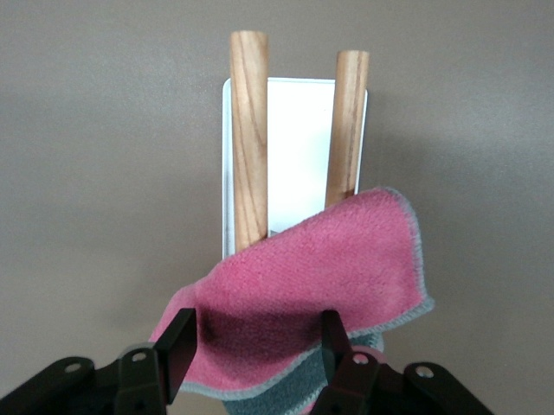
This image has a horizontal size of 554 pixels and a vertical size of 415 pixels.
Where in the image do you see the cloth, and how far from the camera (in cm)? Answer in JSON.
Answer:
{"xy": [329, 258], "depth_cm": 14.8}

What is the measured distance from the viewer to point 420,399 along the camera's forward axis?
0.10 meters

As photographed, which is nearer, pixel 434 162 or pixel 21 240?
pixel 434 162

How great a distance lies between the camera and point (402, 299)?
15.5cm

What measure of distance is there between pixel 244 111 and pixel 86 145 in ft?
0.65

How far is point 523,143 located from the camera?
0.26 m

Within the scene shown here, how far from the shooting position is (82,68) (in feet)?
0.83

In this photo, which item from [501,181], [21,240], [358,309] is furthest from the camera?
[21,240]

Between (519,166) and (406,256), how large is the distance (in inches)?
7.25

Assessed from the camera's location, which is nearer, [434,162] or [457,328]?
[434,162]

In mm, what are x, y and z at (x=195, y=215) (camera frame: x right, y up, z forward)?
(-71, -4, 280)

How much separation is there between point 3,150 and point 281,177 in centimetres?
22.7

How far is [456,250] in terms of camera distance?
282 millimetres

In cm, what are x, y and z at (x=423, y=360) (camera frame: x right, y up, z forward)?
(13.3, -13.8, 30.8)

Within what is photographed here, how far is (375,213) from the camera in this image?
147 mm

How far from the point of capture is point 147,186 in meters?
0.28

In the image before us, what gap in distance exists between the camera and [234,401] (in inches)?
6.28

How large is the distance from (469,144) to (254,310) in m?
0.22
